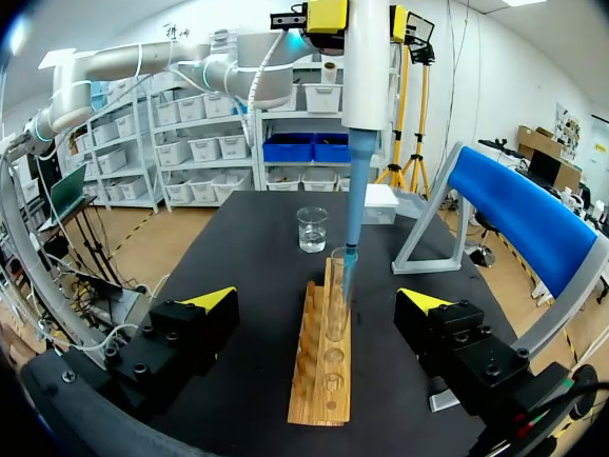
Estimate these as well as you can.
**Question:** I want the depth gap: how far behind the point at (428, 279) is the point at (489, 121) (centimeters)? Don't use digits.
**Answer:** One hundred forty-one centimetres

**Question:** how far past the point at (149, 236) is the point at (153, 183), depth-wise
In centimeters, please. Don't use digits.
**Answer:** Forty-nine centimetres

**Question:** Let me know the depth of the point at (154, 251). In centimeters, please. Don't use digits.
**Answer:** One hundred sixty-seven centimetres

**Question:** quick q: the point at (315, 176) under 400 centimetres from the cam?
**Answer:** Yes

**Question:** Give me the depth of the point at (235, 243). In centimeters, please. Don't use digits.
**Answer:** Fifty-two centimetres

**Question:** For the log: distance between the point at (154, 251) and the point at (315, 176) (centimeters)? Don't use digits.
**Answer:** One hundred seventy centimetres

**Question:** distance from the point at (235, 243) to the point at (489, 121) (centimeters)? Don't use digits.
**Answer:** Three hundred eight centimetres

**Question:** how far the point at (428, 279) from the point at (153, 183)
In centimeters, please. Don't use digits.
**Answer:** Three hundred centimetres

